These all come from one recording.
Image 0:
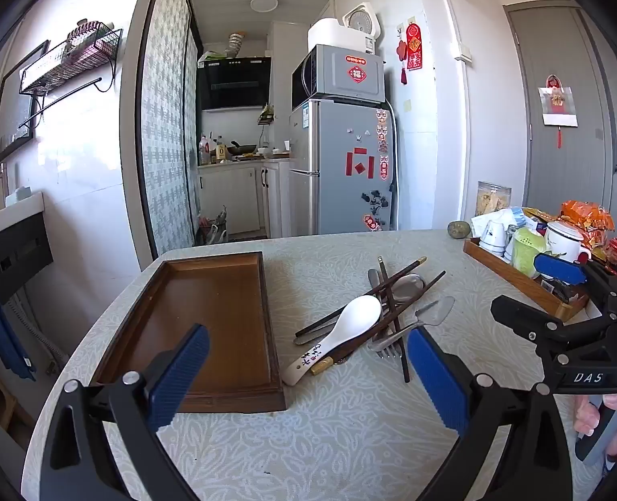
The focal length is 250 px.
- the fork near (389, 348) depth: 0.232 metres
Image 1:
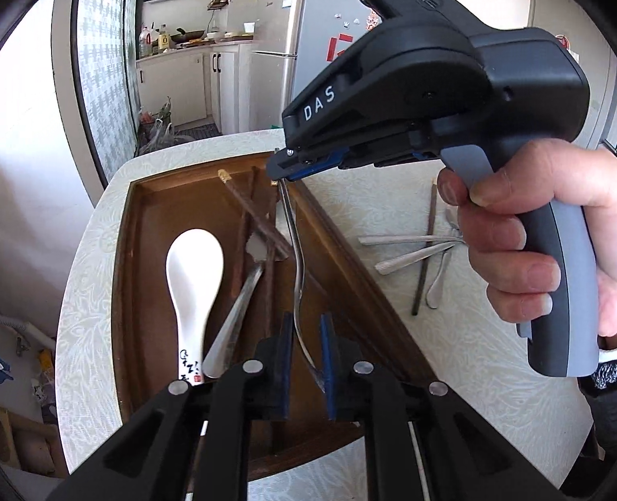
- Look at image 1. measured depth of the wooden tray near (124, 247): 0.159 metres
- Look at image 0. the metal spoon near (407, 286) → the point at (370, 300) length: 0.084 metres
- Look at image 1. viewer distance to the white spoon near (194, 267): 0.157 metres
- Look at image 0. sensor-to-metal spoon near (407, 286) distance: 0.315 metres
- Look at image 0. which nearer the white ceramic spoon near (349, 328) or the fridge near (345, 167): the white ceramic spoon
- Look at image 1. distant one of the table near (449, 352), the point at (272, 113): the point at (272, 113)
